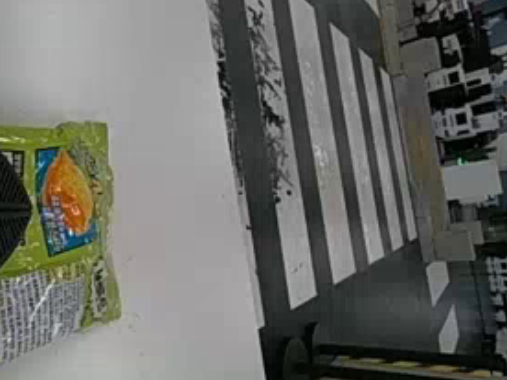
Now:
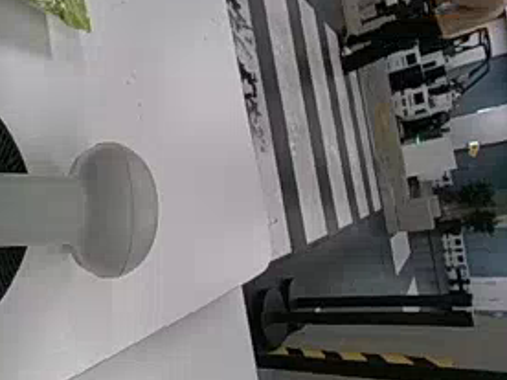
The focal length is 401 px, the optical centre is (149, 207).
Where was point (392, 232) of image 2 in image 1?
[428, 261]
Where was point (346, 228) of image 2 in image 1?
[377, 262]
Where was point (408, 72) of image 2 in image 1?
[450, 91]
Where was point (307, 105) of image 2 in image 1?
[338, 139]
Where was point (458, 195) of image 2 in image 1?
[505, 216]
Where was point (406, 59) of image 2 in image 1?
[449, 78]
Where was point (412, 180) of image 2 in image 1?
[453, 203]
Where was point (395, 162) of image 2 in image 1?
[434, 187]
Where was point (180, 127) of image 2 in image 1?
[179, 346]
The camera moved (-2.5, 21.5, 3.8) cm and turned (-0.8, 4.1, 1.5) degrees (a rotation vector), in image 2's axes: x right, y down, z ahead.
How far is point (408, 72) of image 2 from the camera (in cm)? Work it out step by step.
Match in image 1: (450, 91)
Lens distortion: small
Without the rotation = (450, 91) rotated by (0.8, -4.1, -1.5) degrees = (405, 84)
Disparity in y = 84 - 72 = 12 px
Pixels from centre = 84 - 207 = -123 px
Depth = (focal length × move down - pixels from centre × move ahead) / disparity = (401 × 21.5 - (-123) × 3.8) / 12 = (8621.5 - (-467.4)) / 12 = 9088.9 / 12 = 757.4 cm
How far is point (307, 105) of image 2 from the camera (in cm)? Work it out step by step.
Match in image 1: (338, 139)
Lens distortion: small
Without the rotation = (338, 139) rotated by (0.8, -4.1, -1.5) degrees = (303, 131)
Disparity in y = 131 - 105 = 26 px
Pixels from centre = 131 - 207 = -76 px
Depth = (focal length × move down - pixels from centre × move ahead) / disparity = (401 × 21.5 - (-76) × 3.8) / 26 = (8621.5 - (-288.8)) / 26 = 8910.3 / 26 = 342.7 cm
